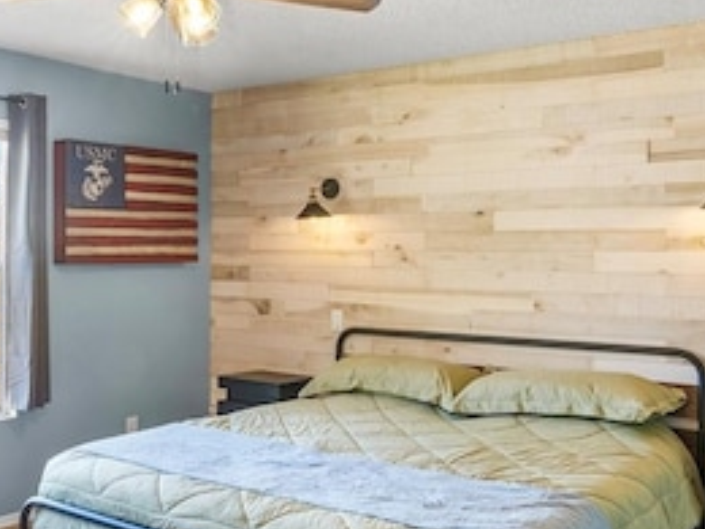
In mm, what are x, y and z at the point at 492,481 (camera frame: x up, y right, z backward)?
(-795, 504, -3222)

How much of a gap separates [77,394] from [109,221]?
1.04m

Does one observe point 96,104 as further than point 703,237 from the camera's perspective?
Yes

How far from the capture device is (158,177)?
17.8 feet

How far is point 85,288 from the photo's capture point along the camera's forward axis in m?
4.96

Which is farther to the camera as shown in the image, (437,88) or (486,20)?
(437,88)

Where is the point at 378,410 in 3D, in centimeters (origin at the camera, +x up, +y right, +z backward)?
(-74, 12, -439)

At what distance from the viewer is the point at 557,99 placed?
451 cm

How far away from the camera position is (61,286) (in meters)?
4.81

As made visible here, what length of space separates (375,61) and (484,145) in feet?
2.58

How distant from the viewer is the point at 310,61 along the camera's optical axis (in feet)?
16.1

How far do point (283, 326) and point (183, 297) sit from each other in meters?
0.71

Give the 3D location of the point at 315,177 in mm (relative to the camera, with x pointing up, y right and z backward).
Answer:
(539, -237, -5397)

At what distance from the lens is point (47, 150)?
4.71 meters

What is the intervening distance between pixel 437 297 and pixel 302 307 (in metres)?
0.96

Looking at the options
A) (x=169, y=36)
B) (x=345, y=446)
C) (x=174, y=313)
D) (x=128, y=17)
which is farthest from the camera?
(x=174, y=313)

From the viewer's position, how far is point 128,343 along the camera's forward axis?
207 inches

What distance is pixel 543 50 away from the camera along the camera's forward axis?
179 inches

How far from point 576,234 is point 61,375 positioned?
2904 millimetres

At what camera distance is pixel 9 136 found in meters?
4.51

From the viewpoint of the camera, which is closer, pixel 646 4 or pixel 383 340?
pixel 646 4

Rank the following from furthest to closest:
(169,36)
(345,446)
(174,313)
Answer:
(174,313), (169,36), (345,446)

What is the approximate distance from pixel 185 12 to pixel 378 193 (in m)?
2.69
